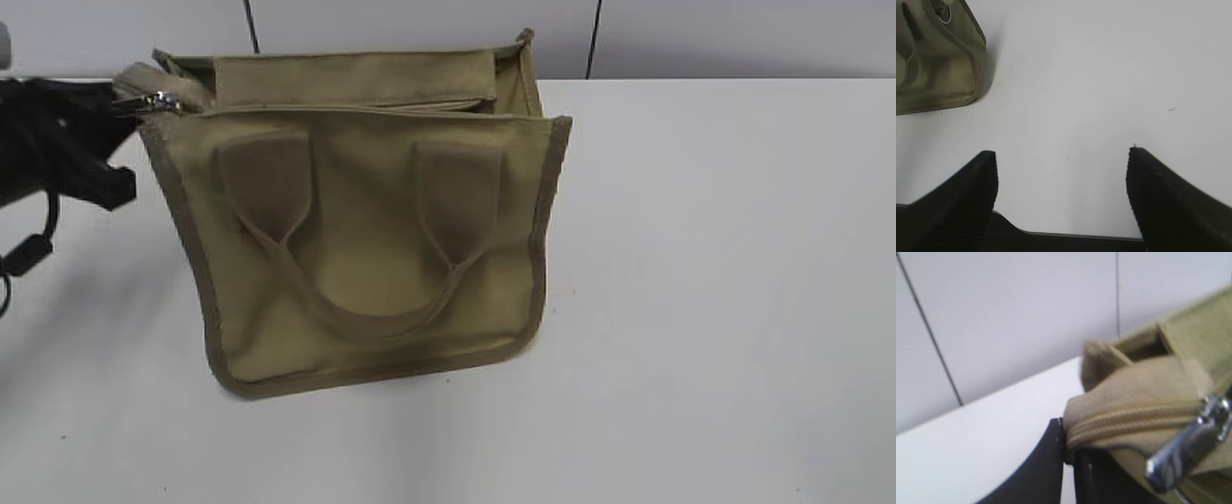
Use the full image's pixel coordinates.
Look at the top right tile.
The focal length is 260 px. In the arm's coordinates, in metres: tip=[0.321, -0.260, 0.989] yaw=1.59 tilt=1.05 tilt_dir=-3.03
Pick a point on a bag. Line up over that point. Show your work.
Bag: pixel (938, 57)
Where the gripper would land: (1089, 248)
Gap right in the image ≈ -0.206 m
Gap up in the image ≈ 0.256 m
Image right, in the arm's axes = (cos(yaw), sin(yaw)) = (cos(1.59), sin(1.59)) = (-0.019, 1.000)
Image up, in the arm's axes = (-sin(yaw), cos(yaw)) = (-1.000, -0.019)
Move = gap right × image right + gap up × image up = -0.206 × (-0.019, 1.000) + 0.256 × (-1.000, -0.019) = (-0.252, -0.211) m
New position = tip + move = (0.321, -0.260) + (-0.252, -0.211) = (0.069, -0.471) m
Distance to move = √((-0.252)² + (-0.211)²) = 0.329 m
Lined up already (within 0.02 m)? 0.329 ≥ 0.02, so no
